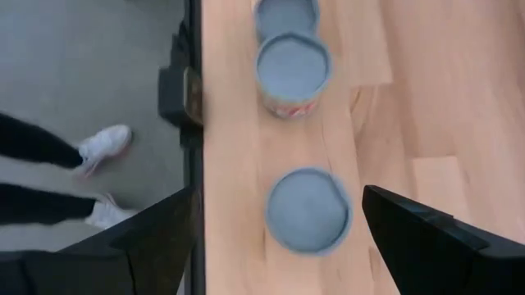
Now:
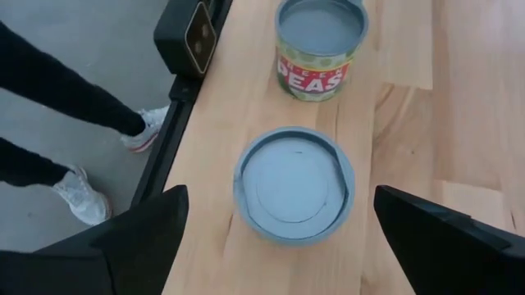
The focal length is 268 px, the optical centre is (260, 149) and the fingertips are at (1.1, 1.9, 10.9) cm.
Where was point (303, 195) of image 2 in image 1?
[316, 216]
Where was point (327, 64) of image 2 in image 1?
[306, 100]
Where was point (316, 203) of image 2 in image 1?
[325, 219]
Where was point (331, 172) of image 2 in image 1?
[331, 194]
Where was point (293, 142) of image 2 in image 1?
[299, 177]
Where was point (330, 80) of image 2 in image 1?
[310, 107]
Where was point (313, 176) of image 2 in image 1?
[320, 199]
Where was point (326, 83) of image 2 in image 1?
[307, 109]
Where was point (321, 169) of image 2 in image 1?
[323, 193]
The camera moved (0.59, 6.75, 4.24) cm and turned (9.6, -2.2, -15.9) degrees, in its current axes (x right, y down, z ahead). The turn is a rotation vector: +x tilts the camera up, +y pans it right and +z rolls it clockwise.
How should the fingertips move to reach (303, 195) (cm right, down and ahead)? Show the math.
In image 1: (316, 216)
Lens distortion: small
Without the rotation = (316, 216) rotated by (-9.6, 2.2, 15.9) degrees = (302, 282)
Parallax in y = 282 - 195 = 87 px
Pixels from centre = 282 - 149 = 133 px
Depth = (focal length * move down - pixels from centre * move ahead) / parallax = (268 * 6.75 - 133 * 4.24) / 87 = (1809 - 563.92) / 87 = 1245.08 / 87 = 14.3 cm
Right of the camera = (x - centre x) * depth / focal length = (303 - 260) * 14.3 / 268 = 2.3 cm
Down from the camera = (y - centre y) * depth / focal length = (195 - 149) * 14.3 / 268 = 2.5 cm
From the fingertips = (right, down, depth) - fingertips = (2.3, 2.5, 14.3) - (1.1, 1.9, 10.9) = (1.2, 0.6, 3.4) cm
Between the fingers? no
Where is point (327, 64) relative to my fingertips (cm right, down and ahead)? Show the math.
In image 1: (306, 100)
Lens distortion: small
Without the rotation = (306, 100) rotated by (-9.6, 2.2, 15.9) degrees = (321, 160)
Parallax in y = 160 - 64 = 96 px
Pixels from centre = 160 - 149 = 11 px
Depth = (focal length * move down - pixels from centre * move ahead) / parallax = (268 * 6.75 - 11 * 4.24) / 96 = (1809 - 46.64) / 96 = 1762.36 / 96 = 18.4 cm
Right of the camera = (x - centre x) * depth / focal length = (327 - 260) * 18.4 / 268 = 4.6 cm
Down from the camera = (y - centre y) * depth / focal length = (64 - 149) * 18.4 / 268 = -5.8 cm
From the fingertips = (right, down, depth) - fingertips = (4.6, -5.8, 18.4) - (1.1, 1.9, 10.9) = (3.5, -7.7, 7.5) cm
Between the fingers? no
